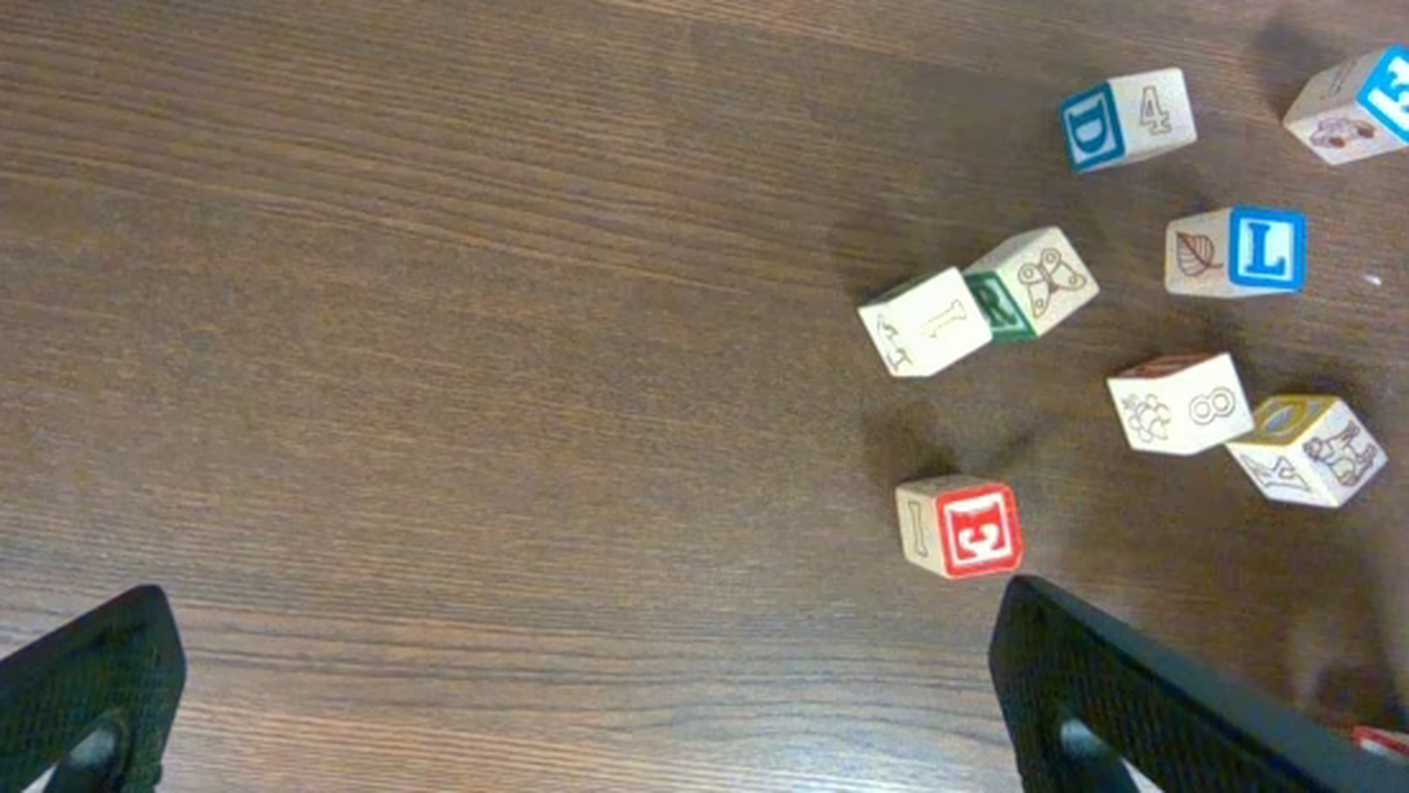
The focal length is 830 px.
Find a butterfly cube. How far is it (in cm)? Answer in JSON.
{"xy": [1310, 456], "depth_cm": 31.0}
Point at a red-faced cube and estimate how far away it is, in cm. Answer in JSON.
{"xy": [957, 510], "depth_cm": 29.5}
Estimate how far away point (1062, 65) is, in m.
0.343
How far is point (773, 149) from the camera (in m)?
0.328
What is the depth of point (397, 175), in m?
0.313
